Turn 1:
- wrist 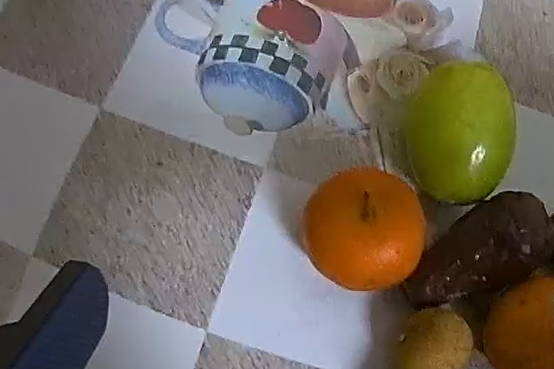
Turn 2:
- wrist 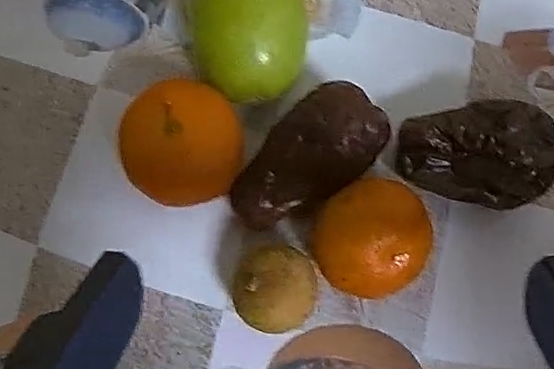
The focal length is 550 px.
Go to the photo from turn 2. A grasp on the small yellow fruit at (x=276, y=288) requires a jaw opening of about 25 millimetres.
